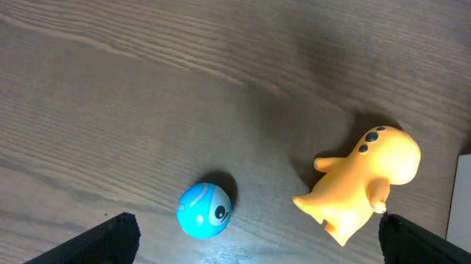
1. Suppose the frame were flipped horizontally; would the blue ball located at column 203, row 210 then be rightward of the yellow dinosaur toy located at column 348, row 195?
yes
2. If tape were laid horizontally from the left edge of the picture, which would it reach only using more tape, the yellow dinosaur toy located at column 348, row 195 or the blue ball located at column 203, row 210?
the yellow dinosaur toy
